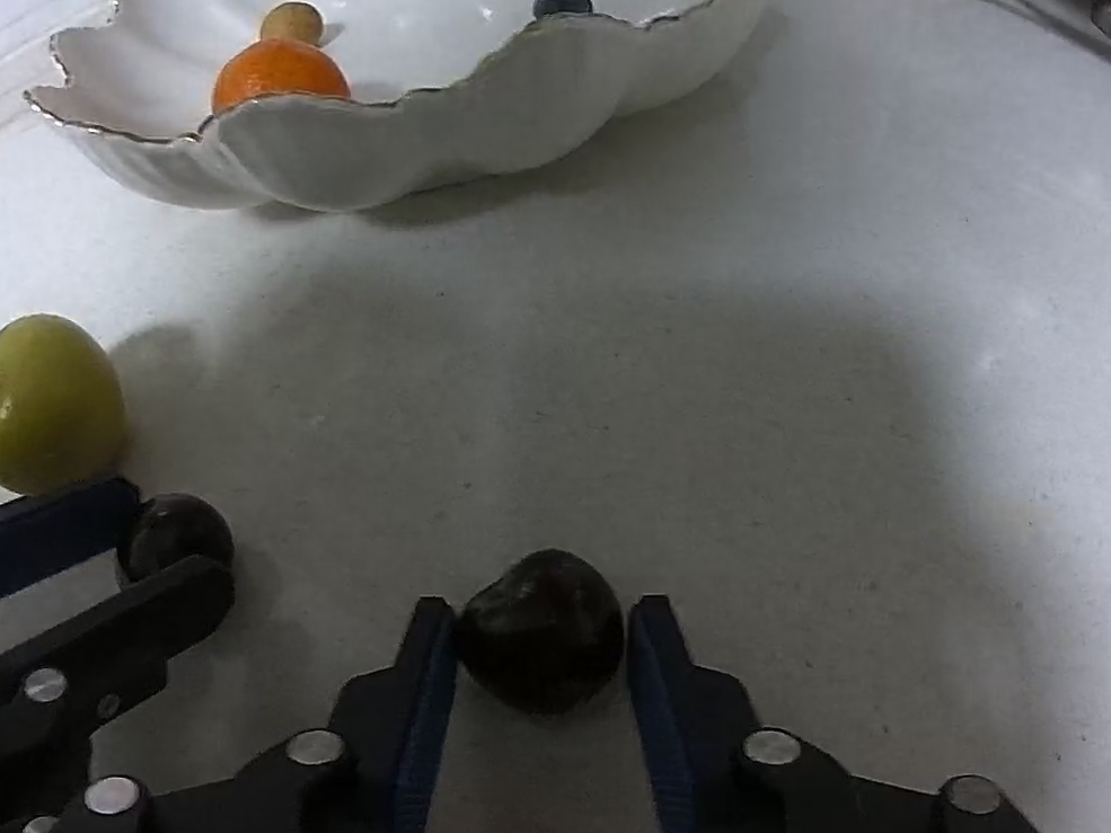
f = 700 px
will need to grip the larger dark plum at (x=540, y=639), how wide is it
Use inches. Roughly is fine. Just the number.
1

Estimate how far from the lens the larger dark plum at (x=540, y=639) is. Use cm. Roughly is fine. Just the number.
11

